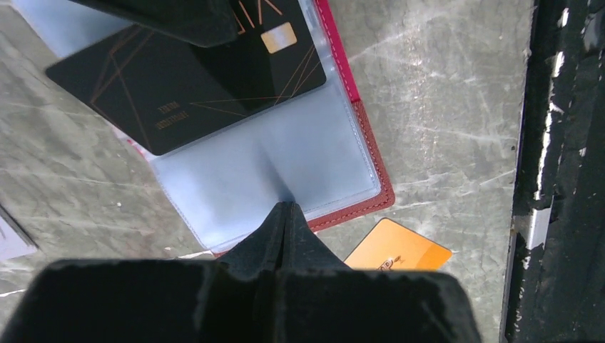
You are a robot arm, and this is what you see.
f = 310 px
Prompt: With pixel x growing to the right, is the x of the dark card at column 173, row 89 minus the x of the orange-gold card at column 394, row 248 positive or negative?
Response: Negative

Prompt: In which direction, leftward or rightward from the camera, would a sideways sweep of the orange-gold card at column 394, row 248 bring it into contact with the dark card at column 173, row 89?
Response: Leftward

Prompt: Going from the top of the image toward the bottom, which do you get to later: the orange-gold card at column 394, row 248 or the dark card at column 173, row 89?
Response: The orange-gold card

